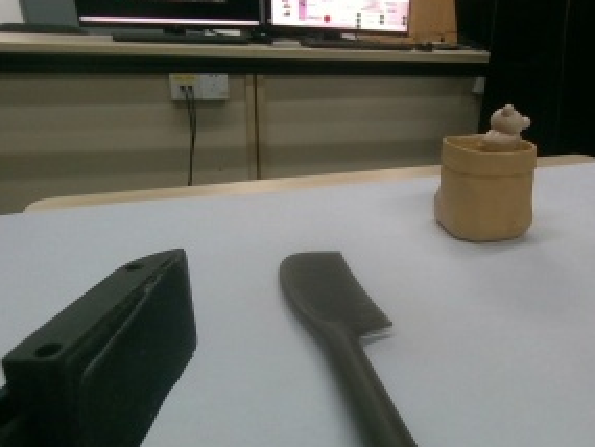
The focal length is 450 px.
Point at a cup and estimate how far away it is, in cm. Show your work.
Position in the image: (485, 184)
Opposite edges: (480, 241), (487, 151)
Span in the image = sqrt((487 - 480)^2 + (241 - 151)^2) = 90 px
Actual span ≈ 7.5 cm
Depth = focal length * actual span / span in the image = 450 * 7.5 / 90 = 37.5 cm
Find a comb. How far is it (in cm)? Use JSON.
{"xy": [347, 333], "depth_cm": 24.8}
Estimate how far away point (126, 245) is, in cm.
34.7
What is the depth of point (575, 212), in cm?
45.9
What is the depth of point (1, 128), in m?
1.228
